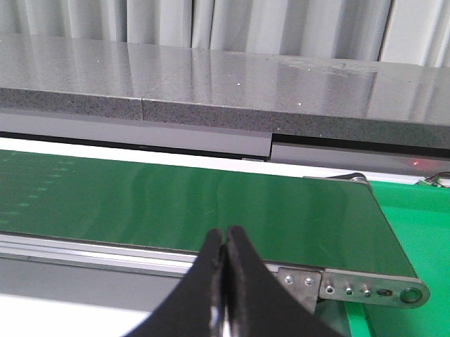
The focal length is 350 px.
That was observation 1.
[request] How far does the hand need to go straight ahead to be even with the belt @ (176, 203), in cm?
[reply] Approx. 20.9 centimeters.
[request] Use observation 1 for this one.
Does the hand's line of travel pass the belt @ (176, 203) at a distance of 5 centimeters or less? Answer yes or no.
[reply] no
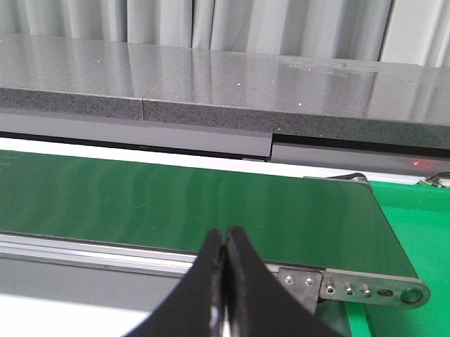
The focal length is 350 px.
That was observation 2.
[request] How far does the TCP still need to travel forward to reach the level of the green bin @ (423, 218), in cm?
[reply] 31.6 centimeters along the approach axis.
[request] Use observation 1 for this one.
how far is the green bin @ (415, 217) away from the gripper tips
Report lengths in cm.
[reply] Close to 43.8 centimeters.
